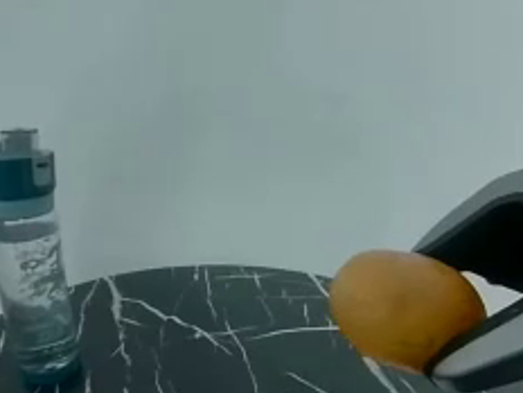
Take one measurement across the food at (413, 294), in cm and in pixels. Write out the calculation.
Real size ≈ 6.4 cm
Opposite edges: (353, 344), (447, 266)
Apparent size = √((447 - 353)² + (344 - 266)²) = 122 px
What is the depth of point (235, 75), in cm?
58.2
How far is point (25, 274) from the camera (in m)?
0.268
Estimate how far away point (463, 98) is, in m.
0.657
